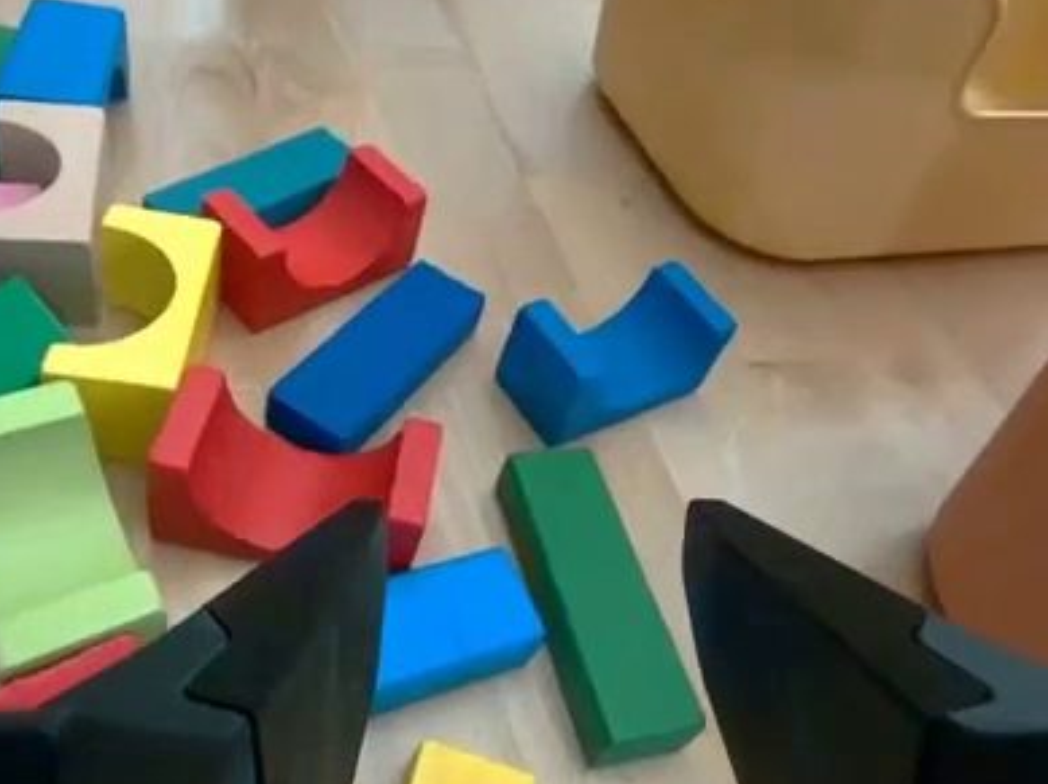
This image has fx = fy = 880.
1. When the wrist drifts left in the image from above the green bar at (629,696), is it going toward or away from the red arch block at (246,488)?
A) toward B) away from
A
2. Which horizontal direction in the camera image points from the blue block at (348,386) toward the green bar: right or left?
A) left B) right
B
